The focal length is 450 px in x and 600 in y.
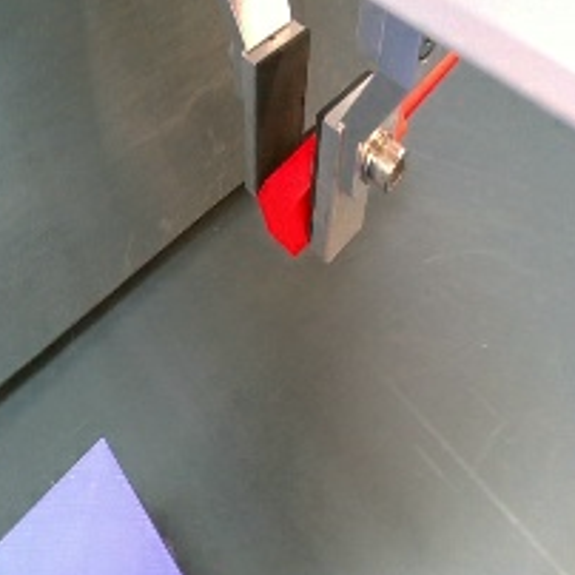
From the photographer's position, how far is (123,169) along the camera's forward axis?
193mm

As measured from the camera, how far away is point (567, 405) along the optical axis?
183 millimetres

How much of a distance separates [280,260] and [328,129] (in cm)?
9.2

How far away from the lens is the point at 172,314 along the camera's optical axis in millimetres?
198

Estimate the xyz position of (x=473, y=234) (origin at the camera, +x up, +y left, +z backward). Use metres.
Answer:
(0.019, -0.092, -0.223)

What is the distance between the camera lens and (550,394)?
185mm

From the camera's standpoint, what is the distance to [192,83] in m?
0.207

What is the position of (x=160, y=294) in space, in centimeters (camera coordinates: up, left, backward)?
(-0.2, 5.8, -20.3)

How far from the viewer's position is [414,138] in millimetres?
253

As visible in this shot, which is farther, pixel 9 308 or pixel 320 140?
pixel 9 308

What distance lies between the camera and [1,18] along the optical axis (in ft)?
0.546

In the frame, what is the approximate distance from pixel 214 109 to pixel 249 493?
0.133 m

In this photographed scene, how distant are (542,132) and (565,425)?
0.453 feet

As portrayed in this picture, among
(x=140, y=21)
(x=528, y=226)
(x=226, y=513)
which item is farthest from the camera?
(x=528, y=226)

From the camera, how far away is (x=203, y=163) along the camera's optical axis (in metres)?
0.212

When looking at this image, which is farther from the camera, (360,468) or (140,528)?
(360,468)

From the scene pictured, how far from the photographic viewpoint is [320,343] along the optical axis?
7.61 inches

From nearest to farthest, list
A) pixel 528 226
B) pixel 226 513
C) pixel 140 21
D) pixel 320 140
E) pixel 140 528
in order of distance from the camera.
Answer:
pixel 140 528 < pixel 320 140 < pixel 226 513 < pixel 140 21 < pixel 528 226

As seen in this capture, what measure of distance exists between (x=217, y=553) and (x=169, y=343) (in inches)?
2.73

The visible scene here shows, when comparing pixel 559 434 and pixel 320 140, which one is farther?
pixel 559 434

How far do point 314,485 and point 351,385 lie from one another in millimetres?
35

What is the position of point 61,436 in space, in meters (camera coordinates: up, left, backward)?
(-0.044, 0.089, -0.172)

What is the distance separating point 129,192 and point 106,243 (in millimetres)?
20
